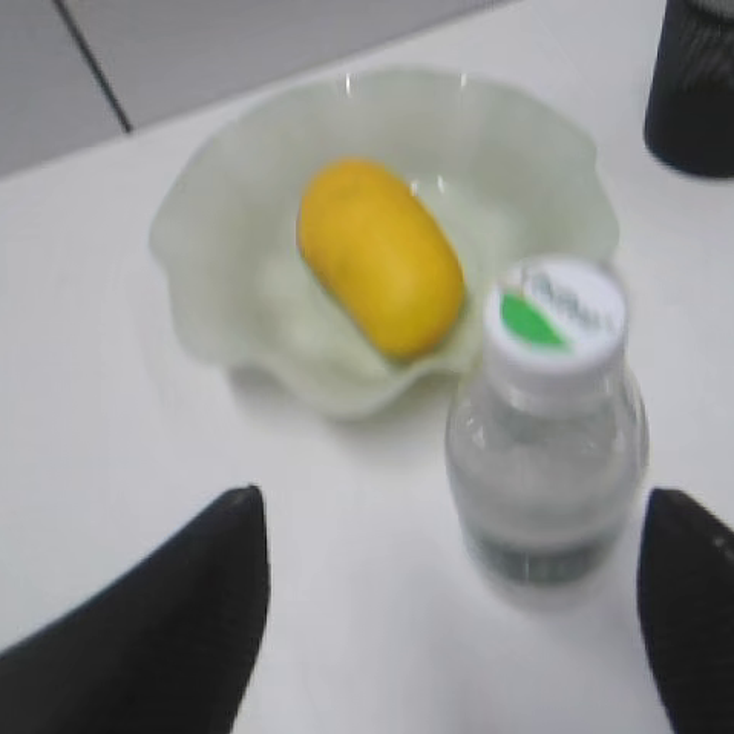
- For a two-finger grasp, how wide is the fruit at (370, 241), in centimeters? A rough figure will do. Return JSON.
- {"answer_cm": 6}
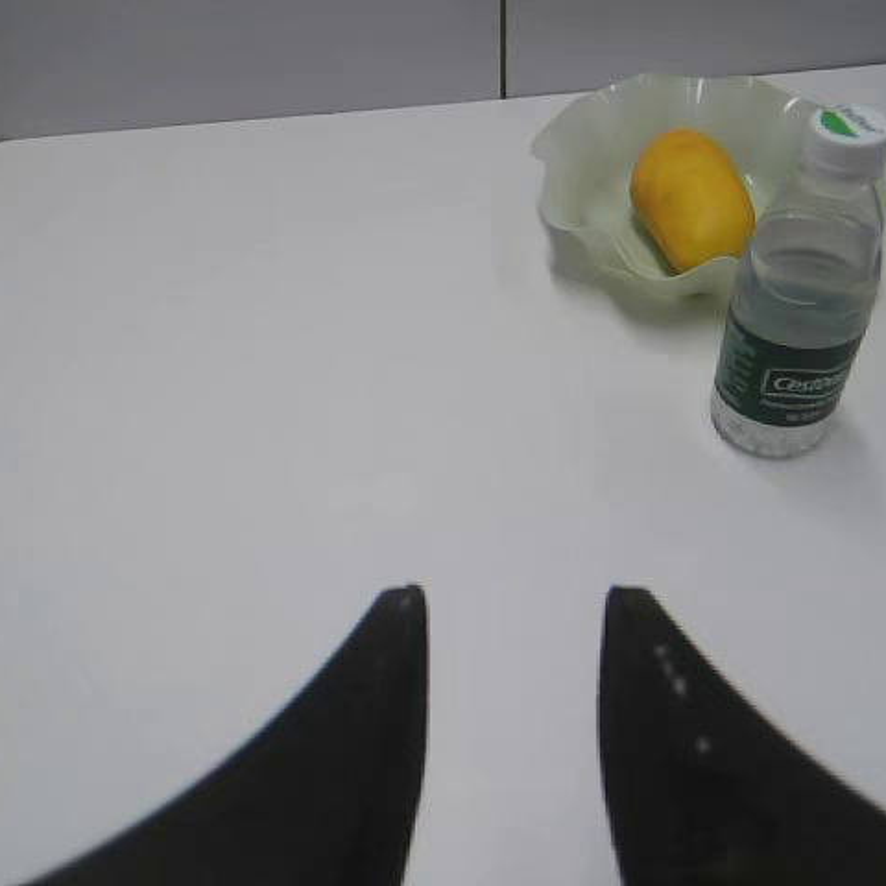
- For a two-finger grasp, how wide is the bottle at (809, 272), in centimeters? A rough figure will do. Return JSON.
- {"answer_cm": 6}
